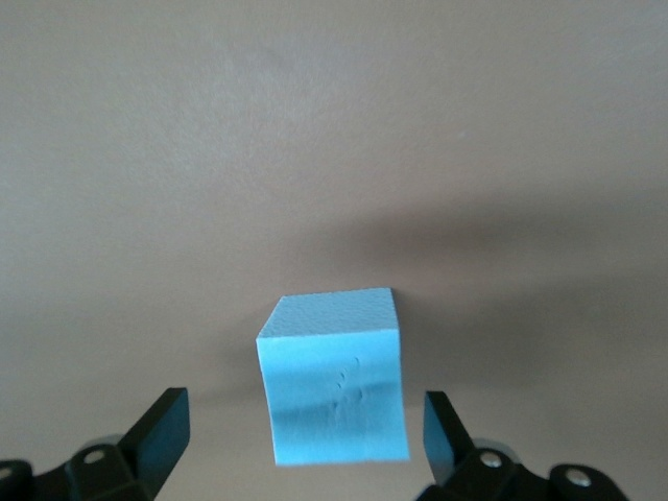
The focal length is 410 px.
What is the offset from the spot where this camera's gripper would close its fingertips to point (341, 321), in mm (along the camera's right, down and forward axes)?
(13, -31, 3)

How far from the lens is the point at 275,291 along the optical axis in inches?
8.72

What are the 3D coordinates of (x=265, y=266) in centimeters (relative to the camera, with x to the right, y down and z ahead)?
(-3.8, 0.8, 21.9)

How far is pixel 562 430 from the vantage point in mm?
226

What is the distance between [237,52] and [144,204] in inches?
3.66

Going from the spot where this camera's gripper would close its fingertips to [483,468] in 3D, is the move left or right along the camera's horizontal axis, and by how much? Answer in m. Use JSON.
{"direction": "right", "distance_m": 0.048}

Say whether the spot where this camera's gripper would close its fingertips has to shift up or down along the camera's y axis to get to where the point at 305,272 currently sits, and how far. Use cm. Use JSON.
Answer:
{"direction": "up", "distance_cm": 4.9}

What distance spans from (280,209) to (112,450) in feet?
0.436

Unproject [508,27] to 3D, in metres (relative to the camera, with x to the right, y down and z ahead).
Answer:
(0.081, -0.106, 0.189)

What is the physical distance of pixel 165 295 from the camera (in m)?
0.226

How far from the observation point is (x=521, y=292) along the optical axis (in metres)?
0.213

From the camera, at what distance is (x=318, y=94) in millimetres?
201

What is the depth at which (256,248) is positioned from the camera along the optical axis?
0.218m

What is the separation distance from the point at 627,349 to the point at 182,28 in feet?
0.935

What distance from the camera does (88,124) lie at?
0.211 meters

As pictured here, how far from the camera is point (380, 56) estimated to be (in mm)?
196

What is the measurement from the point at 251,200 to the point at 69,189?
10.1 cm

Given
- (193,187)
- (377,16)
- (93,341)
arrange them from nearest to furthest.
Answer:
1. (377,16)
2. (193,187)
3. (93,341)

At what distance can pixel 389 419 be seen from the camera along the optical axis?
0.156 metres

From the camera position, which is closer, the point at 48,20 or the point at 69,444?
the point at 48,20

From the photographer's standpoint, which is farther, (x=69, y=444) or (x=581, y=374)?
(x=69, y=444)

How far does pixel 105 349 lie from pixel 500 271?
0.745 feet

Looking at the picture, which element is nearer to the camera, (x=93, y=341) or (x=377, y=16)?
(x=377, y=16)

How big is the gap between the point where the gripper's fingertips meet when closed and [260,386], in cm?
7.9

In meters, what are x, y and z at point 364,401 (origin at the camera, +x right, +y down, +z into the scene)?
(0.011, 0.057, 0.155)

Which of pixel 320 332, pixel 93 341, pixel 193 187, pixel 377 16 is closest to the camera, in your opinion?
pixel 320 332

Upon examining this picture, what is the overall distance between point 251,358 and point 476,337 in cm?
12.6
